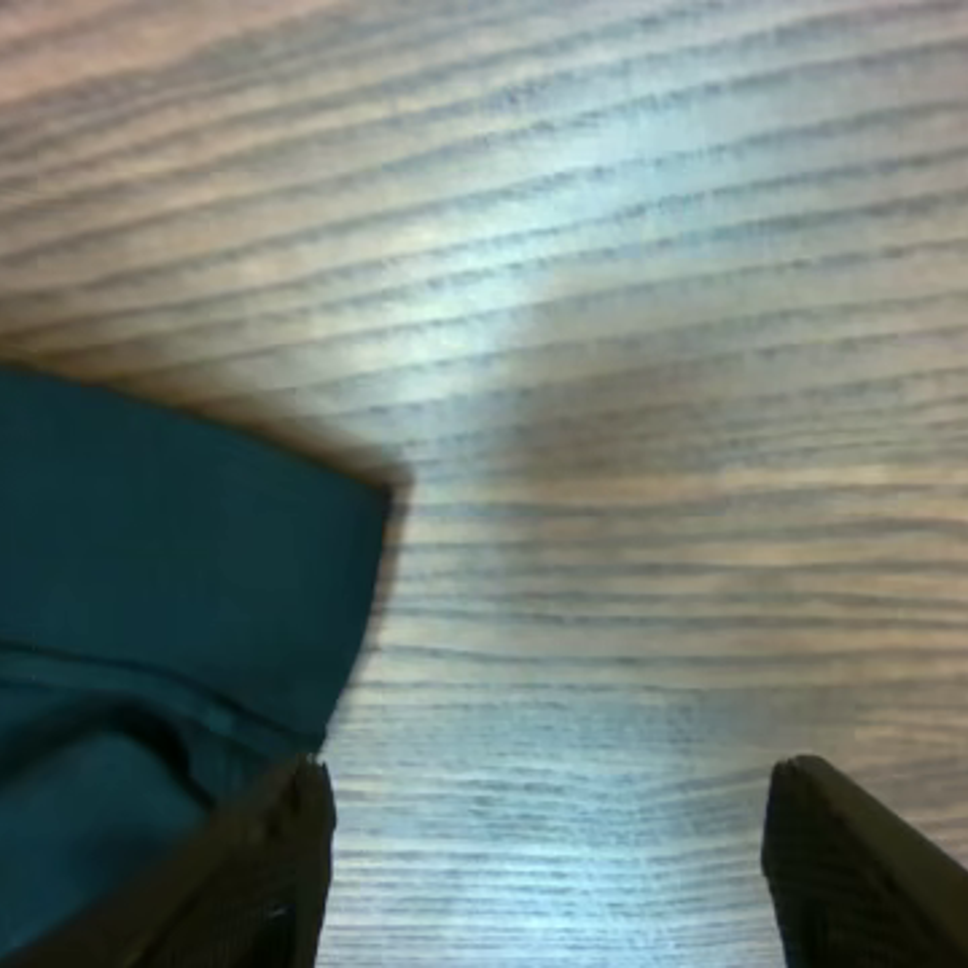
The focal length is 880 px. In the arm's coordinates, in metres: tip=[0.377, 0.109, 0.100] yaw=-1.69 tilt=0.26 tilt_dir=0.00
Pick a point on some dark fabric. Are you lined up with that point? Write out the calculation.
Dark fabric: at (36, 582)
Where the gripper would land: (563, 552)
Error right in the picture ≈ -0.128 m
Error up in the picture ≈ -0.009 m
Picture right, in the arm's axes = (cos(yaw), sin(yaw)) = (cos(-1.69), sin(-1.69)) = (-0.119, -0.993)
Picture up, in the arm's axes = (-sin(yaw), cos(yaw)) = (0.993, -0.119)
Move = error right · picture right + error up · picture up = -0.128 · (-0.119, -0.993) + (-0.009) · (0.993, -0.119) = (0.006, 0.128) m
New position = tip + move = (0.377, 0.109) + (0.006, 0.128) = (0.383, 0.237) m
Length of the move = √(0.006² + 0.128²) = 0.128 m
Lined up (within 0.02 m)? 0.128 ≥ 0.02, so no
